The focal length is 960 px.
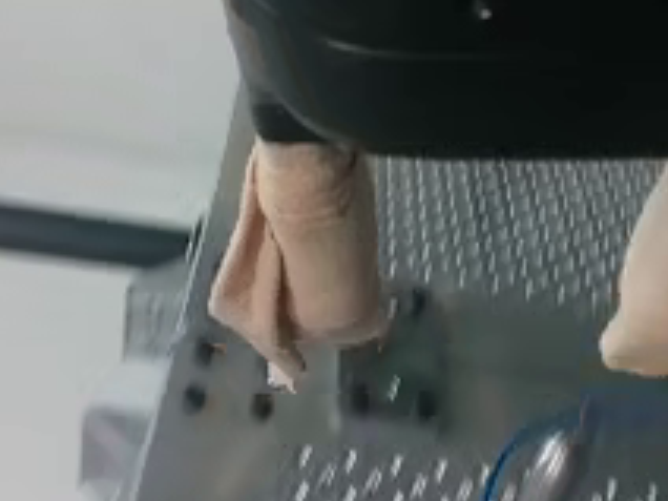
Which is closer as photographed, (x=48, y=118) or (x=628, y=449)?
(x=628, y=449)

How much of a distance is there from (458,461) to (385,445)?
3.3 centimetres

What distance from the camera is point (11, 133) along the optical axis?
1.718 metres

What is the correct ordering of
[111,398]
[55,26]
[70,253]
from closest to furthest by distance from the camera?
[111,398] < [70,253] < [55,26]

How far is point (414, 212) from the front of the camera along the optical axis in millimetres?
583

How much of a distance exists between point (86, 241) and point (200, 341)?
0.136 m

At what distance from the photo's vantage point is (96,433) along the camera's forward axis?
0.437m

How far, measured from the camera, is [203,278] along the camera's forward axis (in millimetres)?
500

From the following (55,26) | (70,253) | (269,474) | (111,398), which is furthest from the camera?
(55,26)

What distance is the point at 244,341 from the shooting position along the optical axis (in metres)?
0.468

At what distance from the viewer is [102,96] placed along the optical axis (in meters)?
1.656

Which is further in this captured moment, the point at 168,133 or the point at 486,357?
the point at 168,133

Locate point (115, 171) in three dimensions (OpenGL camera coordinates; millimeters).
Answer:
(-366, 133, -1679)

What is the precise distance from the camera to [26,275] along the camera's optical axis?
1.768 ft

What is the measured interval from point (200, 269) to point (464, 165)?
213mm

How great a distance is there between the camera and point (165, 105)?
1653 millimetres

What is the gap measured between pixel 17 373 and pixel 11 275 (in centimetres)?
7.5

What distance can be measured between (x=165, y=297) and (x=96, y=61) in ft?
3.935

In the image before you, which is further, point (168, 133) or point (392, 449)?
point (168, 133)

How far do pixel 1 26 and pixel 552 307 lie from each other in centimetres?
132.2

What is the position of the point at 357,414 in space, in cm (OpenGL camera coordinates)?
(1.1, -7.5, -43.7)

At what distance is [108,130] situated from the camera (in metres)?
1.691

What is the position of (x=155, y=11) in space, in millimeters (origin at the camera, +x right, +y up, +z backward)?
(-278, 379, -1562)
